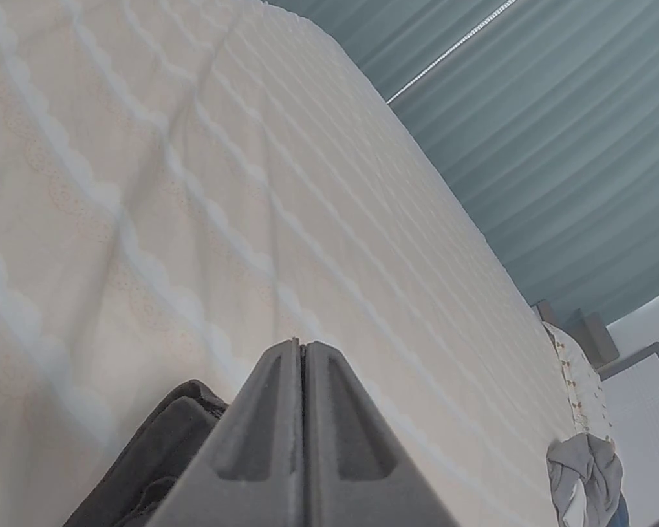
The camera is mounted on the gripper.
Work out how much farther the spot at pixel (367, 34) lies from the camera than the spot at pixel (409, 376) does. 0.901 meters.
Pick the farther one: the spot at pixel (244, 343) or the spot at pixel (421, 288). The spot at pixel (421, 288).
How much is the distance from the spot at pixel (312, 87) to the spot at pixel (229, 334)? 0.506 meters.
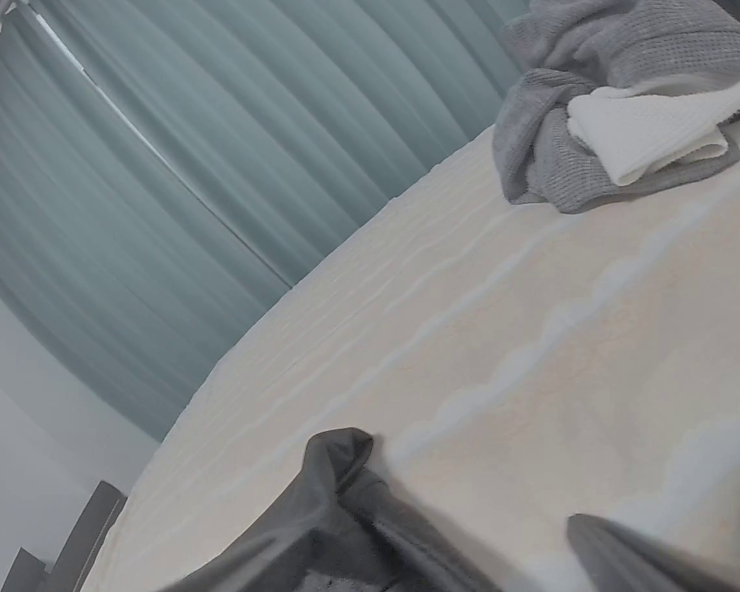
Work out how much farther the spot at pixel (161, 155) lies from the camera than the spot at pixel (570, 433) does. 1.293 meters.
Pick the farther one: the spot at pixel (250, 318) or the spot at pixel (685, 581). The spot at pixel (250, 318).
How much is the distance from the spot at pixel (161, 155) to the spot at pixel (250, 318)? 0.852 meters.
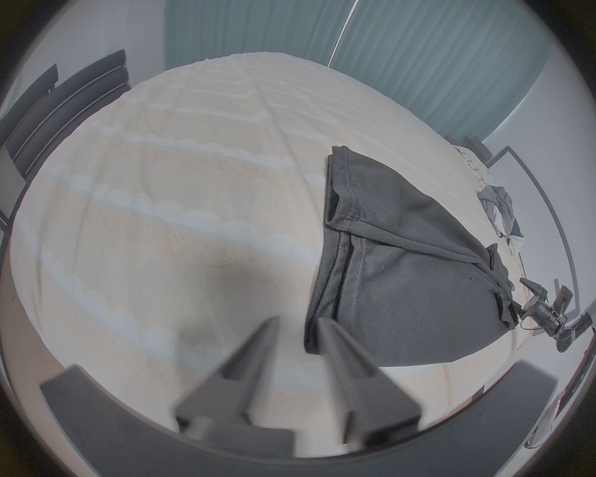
Work out how much farther the spot at pixel (318, 181) lies from the camera than the spot at pixel (166, 186) does. 0.048 meters.
Pick the farther one: the spot at pixel (224, 166) or the spot at pixel (164, 283). The spot at pixel (224, 166).
How much is the distance from the spot at pixel (422, 119) to the spot at pixel (166, 186)? 1.865 meters.
